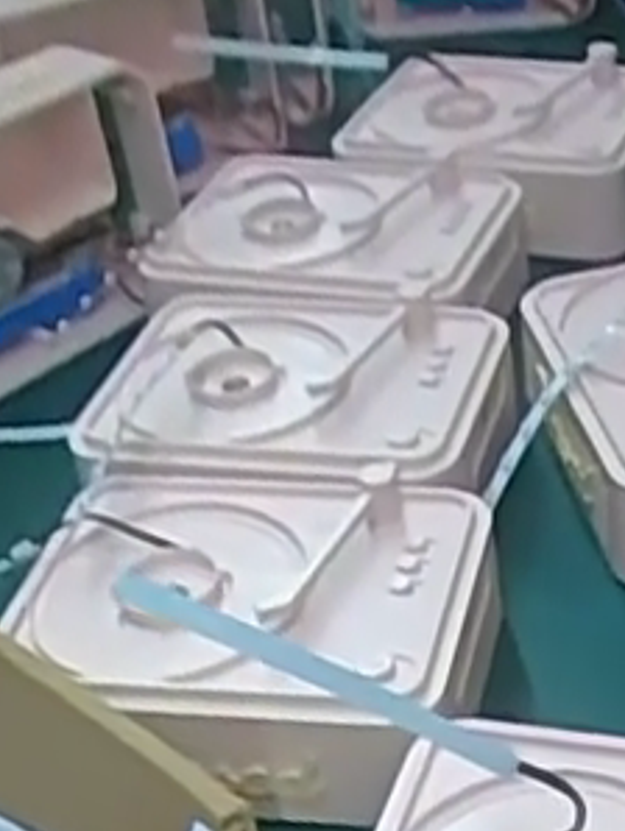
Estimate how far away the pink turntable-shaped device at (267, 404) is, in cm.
52.9
